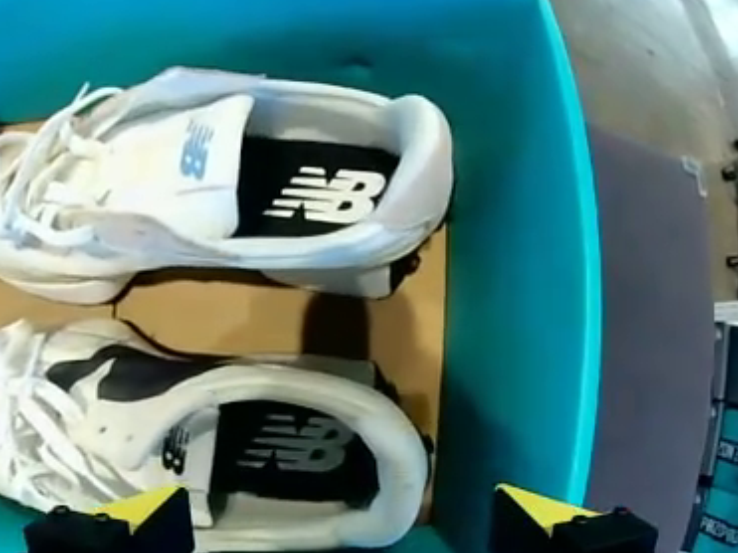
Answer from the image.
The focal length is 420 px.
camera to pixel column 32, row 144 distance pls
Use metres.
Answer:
Roughly 0.144 m.
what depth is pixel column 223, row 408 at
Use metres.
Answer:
Roughly 0.187 m.
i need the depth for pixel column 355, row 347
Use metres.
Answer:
0.248 m, roughly.
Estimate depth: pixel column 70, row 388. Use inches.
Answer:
Close to 5.7 in.
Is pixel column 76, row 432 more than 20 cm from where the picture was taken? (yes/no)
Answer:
no
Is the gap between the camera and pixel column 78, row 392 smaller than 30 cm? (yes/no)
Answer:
yes
